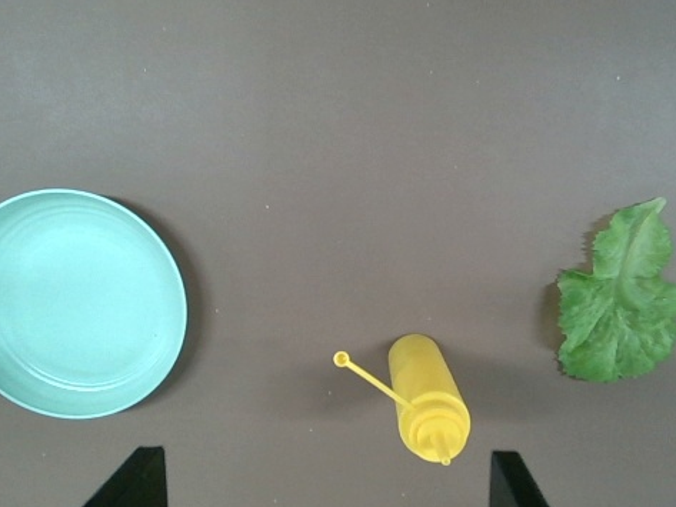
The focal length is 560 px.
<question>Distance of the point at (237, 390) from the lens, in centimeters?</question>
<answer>50.6 centimeters</answer>
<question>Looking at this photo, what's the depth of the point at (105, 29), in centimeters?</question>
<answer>46.5 centimeters</answer>
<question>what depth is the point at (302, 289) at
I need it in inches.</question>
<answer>19.3 inches</answer>
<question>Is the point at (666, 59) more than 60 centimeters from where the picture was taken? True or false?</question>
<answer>false</answer>
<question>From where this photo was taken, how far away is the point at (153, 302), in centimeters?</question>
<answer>48.8 centimeters</answer>
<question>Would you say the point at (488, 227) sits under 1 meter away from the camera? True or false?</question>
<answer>true</answer>
